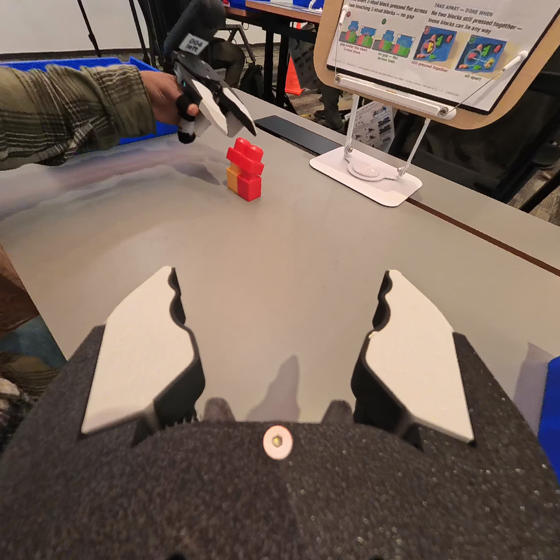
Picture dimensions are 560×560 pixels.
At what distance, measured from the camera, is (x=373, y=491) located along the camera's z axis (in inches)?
1.69

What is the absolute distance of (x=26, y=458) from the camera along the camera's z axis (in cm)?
4.9

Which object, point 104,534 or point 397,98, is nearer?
point 104,534

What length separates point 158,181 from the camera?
1.464 ft

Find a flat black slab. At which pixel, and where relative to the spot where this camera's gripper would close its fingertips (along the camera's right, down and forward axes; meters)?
(298, 136), offset (0.050, -0.379, 0.492)

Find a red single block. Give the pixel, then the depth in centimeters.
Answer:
[250, 187], 41.4 centimeters

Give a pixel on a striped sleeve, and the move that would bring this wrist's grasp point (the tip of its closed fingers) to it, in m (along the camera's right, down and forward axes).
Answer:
(69, 112), offset (-0.285, -0.219, 0.176)

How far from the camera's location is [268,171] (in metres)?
0.508

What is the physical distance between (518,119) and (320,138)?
0.699 metres

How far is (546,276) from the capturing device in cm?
38.4

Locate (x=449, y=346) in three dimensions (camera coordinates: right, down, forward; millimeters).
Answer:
(55, 22, 77)

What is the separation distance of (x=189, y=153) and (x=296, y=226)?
32.1 centimetres

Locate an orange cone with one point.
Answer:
(292, 74)

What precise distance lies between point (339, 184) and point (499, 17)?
0.937 feet

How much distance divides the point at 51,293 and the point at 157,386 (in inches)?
12.87

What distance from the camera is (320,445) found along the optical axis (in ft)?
0.160

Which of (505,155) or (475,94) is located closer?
(475,94)

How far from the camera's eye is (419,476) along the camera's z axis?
4.5 centimetres

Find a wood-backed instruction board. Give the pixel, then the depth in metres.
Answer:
(430, 54), 0.352 metres

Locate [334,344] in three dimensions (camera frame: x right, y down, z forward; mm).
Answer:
(64, 76, 277)

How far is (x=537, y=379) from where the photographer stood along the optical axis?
0.897 feet

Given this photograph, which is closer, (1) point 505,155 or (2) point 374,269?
(2) point 374,269
